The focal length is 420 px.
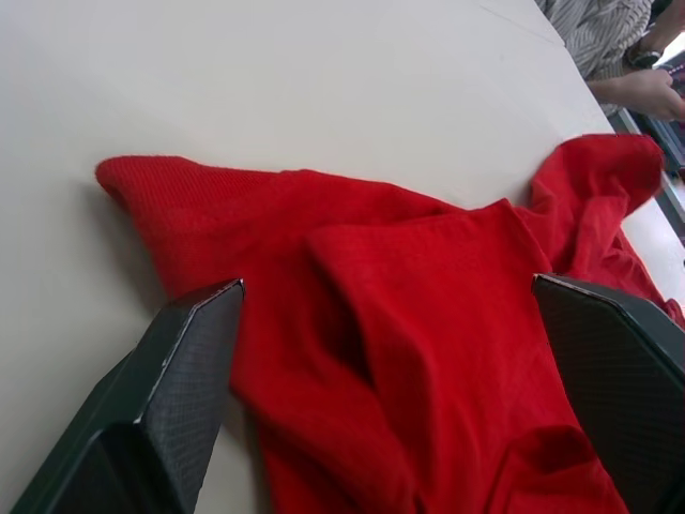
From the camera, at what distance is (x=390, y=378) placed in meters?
0.103

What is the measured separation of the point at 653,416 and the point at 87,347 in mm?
100

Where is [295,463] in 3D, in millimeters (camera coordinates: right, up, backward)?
(-10, -44, -88)

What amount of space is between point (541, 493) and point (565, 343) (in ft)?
0.205

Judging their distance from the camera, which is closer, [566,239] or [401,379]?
[401,379]

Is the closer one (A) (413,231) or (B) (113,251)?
(B) (113,251)

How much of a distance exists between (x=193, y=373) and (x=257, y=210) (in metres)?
0.050

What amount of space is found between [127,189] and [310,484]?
0.075 metres

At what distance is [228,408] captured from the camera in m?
0.093

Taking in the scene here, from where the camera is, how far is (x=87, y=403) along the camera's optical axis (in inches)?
2.28

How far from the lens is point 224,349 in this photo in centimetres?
8.4

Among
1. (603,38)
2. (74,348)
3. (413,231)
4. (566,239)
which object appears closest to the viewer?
(74,348)

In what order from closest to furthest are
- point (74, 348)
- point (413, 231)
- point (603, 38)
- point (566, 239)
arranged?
point (74, 348) < point (413, 231) < point (566, 239) < point (603, 38)

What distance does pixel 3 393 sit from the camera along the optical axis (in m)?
0.073

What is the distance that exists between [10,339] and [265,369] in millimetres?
49

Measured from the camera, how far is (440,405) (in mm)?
105

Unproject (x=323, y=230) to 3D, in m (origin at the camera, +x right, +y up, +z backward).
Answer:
(-0.005, 0.007, -0.117)

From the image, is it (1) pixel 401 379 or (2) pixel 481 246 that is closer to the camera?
(1) pixel 401 379

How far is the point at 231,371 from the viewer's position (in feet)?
0.310

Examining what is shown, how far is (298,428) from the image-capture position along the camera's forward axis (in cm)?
8.7

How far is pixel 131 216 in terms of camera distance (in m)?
0.091

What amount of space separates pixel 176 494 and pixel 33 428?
32mm

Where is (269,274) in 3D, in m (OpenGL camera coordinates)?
(-0.019, -0.005, -0.108)
